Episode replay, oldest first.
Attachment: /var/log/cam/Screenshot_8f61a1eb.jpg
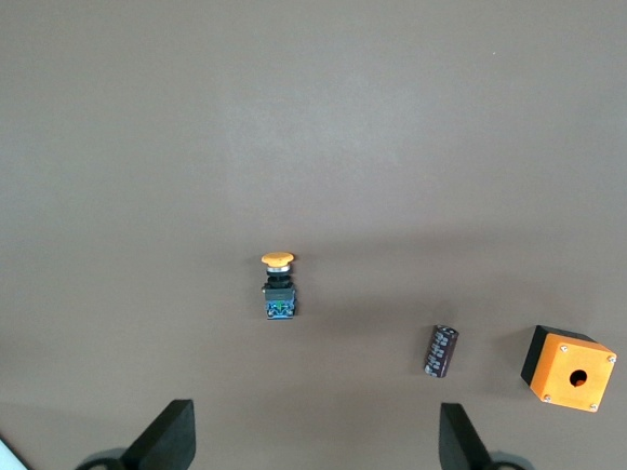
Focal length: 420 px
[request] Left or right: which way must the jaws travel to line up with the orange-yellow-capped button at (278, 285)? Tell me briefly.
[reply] I'd say left.
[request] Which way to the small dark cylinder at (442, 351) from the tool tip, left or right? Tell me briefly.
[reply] Right!
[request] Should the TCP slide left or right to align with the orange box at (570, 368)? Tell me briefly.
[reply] That's right.
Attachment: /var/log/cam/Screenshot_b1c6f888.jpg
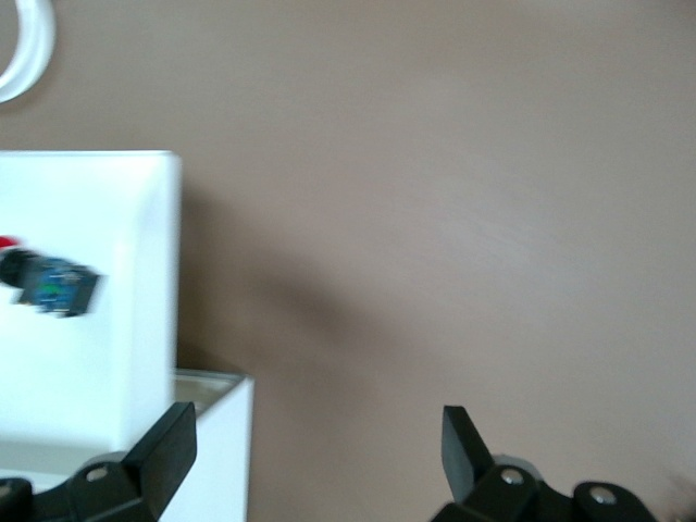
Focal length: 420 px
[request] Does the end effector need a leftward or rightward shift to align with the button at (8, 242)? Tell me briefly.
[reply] Left, no doubt.
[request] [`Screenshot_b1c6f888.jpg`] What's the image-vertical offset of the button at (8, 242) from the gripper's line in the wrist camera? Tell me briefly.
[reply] 5.6 cm up in the tool frame.
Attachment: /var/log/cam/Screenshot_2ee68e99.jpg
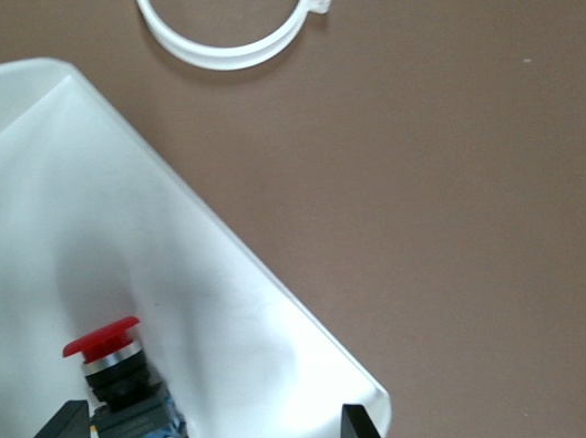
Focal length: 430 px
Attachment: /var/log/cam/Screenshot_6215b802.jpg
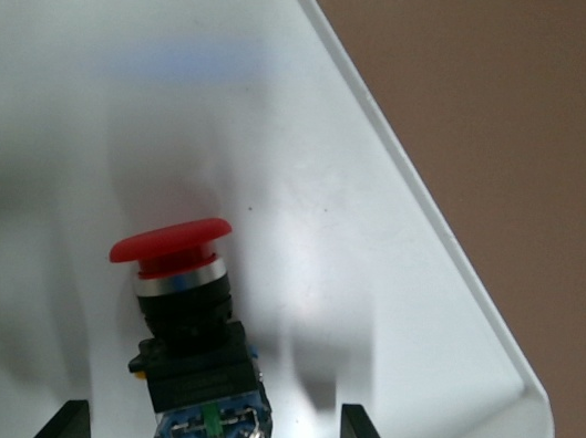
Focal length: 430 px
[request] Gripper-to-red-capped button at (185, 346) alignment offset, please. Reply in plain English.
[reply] Needs 0.9 cm to the left and 3.4 cm up to point at the red-capped button at (185, 346).
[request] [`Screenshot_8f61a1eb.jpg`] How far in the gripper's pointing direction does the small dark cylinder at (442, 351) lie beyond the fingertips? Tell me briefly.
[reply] Approximately 35.1 cm.
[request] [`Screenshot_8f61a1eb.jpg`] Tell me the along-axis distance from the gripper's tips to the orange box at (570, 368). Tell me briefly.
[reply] Looks like 31.6 cm.
